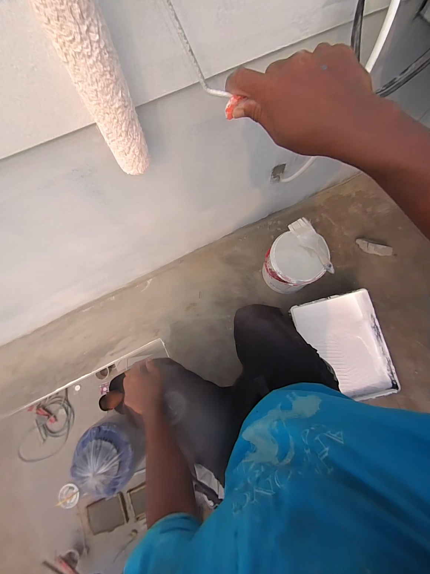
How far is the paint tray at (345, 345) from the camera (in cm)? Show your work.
Edges: (329, 296), (365, 401)
Physical size ≈ 37.6 cm
Size in pixels = √((365 - 329)² + (401 - 296)²) = 111 px
Focal length ≈ 220 px
Depth = focal length · physical size / size in pixels = 220 · 37.6 / 111 = 74.5 cm
